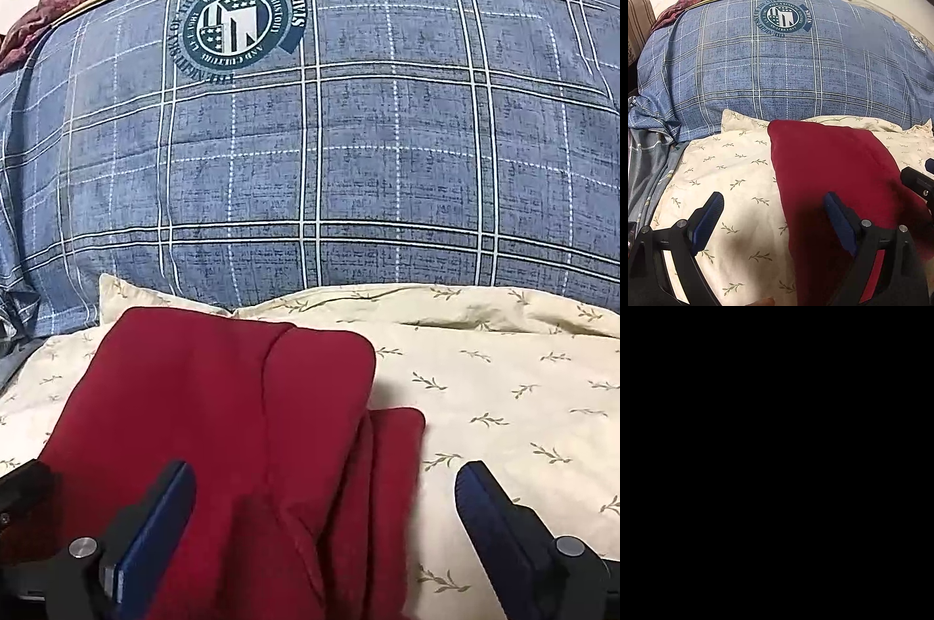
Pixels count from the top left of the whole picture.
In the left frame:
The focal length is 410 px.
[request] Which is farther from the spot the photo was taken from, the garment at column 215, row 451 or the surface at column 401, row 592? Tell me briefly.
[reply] Probably the garment at column 215, row 451.
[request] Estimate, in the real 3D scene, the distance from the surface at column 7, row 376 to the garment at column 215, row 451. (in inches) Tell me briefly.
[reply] Just about 13.7 inches.
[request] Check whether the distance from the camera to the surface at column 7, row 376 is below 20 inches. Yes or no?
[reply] Yes.
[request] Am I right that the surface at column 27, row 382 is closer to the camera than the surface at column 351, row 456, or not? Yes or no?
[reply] No.
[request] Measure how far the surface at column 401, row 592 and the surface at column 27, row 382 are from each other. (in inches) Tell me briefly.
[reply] I get 15.2 inches.
